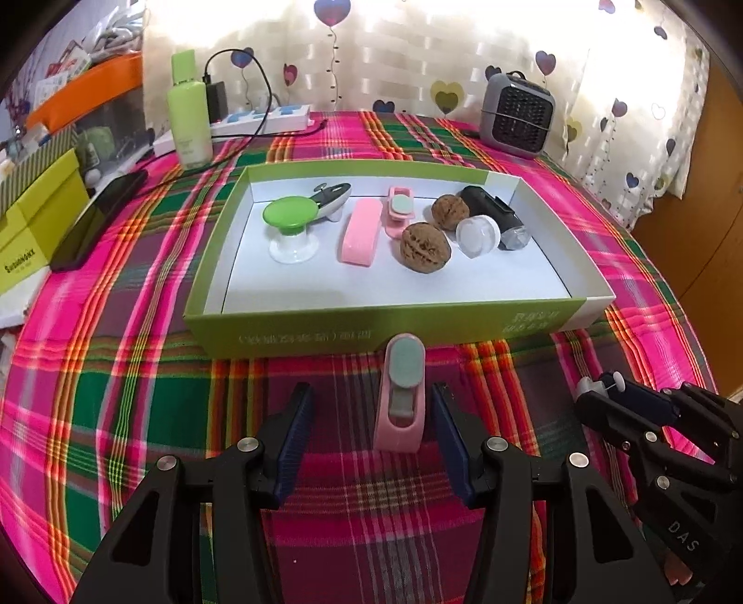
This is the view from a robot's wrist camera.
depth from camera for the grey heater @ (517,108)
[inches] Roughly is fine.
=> Approximately 12 inches.
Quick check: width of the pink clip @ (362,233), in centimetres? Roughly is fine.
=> roughly 2 centimetres
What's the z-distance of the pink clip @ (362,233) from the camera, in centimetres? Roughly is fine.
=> 16 centimetres.
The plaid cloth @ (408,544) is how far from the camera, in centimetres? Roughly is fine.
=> Roughly 9 centimetres from the viewpoint.
